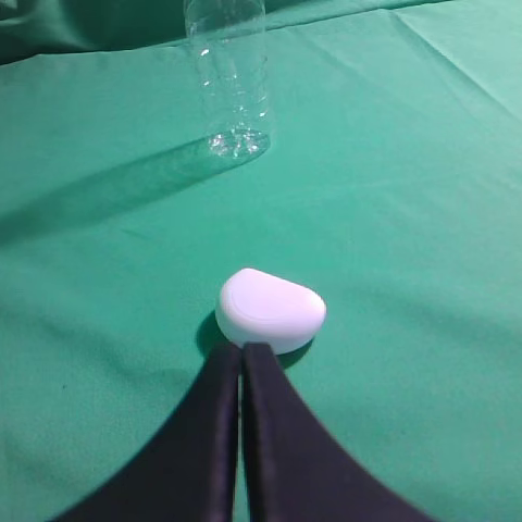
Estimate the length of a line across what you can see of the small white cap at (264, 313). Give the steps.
Real span ≈ 5.3 cm
Edges: (219, 297), (317, 332)
Span in pixels = sqrt((317 - 219)^2 + (332 - 297)^2) = 104 px
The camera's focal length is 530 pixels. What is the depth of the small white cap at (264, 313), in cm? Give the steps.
Distance = focal length * real span / span in pixels = 530 * 5.3 / 104 = 27.0 cm
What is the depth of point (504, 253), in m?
0.313
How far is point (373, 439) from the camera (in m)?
0.244
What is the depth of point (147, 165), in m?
0.431
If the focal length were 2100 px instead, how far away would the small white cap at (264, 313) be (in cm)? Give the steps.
Distance = focal length * real span / span in pixels = 2100 * 5.3 / 104 = 107.0 cm
